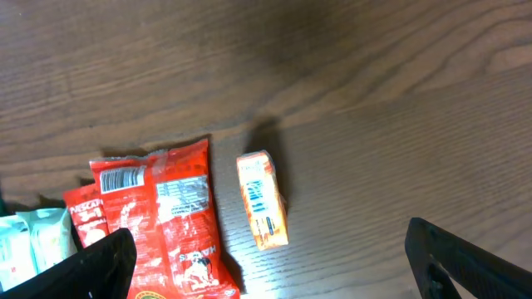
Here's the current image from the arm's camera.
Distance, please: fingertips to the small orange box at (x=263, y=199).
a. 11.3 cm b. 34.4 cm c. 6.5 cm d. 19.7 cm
a.

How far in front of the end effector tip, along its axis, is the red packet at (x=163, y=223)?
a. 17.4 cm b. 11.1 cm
b.

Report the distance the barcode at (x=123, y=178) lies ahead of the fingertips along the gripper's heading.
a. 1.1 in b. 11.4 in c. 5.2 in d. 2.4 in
c.

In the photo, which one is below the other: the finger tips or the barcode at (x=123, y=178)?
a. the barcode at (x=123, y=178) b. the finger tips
b.

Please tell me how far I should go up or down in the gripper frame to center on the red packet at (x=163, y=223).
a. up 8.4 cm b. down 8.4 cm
b.

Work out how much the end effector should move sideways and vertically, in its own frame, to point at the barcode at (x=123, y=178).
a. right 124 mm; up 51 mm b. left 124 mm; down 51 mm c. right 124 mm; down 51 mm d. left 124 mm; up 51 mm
b.

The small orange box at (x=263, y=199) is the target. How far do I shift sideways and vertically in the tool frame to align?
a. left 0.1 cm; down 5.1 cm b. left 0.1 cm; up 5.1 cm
a.

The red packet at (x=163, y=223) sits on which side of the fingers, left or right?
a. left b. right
a.

